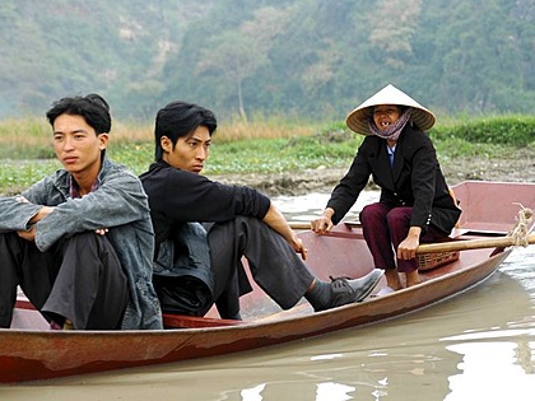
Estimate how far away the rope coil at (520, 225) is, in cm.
904.5
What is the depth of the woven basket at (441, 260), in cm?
1042.8
